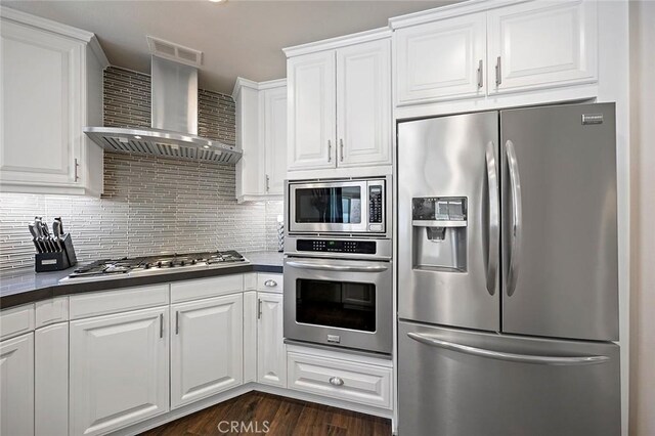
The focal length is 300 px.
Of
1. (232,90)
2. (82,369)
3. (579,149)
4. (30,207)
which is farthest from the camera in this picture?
(232,90)

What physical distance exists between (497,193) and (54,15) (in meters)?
2.58

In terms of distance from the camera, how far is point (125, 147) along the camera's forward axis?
2.12 m

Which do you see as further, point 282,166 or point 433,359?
point 282,166

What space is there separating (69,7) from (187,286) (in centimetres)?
169

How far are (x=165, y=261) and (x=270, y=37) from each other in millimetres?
1651

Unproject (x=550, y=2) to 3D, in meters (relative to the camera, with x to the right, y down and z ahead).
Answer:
(1.10, -1.06, 1.48)

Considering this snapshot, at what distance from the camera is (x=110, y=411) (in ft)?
5.33

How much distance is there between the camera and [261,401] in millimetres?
2082

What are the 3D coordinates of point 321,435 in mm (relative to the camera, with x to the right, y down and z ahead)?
(-33, 1272, 1753)

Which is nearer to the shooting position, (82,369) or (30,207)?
(82,369)

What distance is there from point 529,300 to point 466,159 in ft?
2.32

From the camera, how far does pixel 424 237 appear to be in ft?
5.14

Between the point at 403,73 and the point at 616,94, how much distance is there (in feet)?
3.25

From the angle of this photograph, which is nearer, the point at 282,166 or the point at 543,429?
the point at 543,429

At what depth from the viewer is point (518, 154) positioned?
136 centimetres

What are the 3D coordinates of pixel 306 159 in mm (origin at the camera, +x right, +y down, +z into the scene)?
(-143, -401, 2041)

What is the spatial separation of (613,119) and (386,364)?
165 cm

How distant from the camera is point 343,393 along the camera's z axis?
1911mm

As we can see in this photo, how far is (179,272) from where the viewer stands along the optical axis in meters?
1.85

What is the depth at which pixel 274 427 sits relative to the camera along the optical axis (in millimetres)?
1822

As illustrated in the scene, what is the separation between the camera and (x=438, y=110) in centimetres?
167

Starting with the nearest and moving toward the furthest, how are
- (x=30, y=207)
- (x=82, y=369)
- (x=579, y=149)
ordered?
(x=579, y=149) < (x=82, y=369) < (x=30, y=207)
